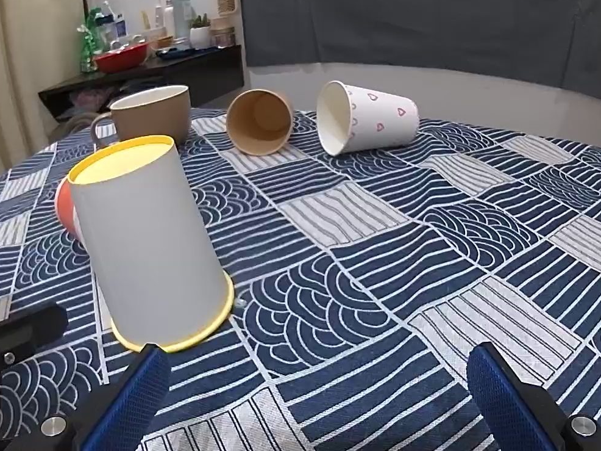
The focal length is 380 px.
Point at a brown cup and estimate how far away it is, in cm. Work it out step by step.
Location: (258, 116)
Edges: (226, 122), (292, 122)
Size in pixels = 292 - 226 = 66 px
True size ≈ 7.1 cm
Depth = focal length * true size / size in pixels = 380 * 7.1 / 66 = 40.9 cm
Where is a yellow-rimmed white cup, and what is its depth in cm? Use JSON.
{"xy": [167, 289], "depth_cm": 16.4}
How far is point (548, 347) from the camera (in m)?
0.161
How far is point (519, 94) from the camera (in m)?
0.820
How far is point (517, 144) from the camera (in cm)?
40.4
